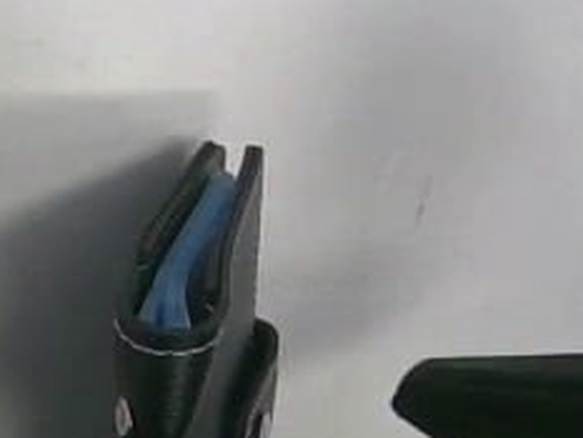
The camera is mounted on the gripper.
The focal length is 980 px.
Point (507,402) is 0.063 m above the table.
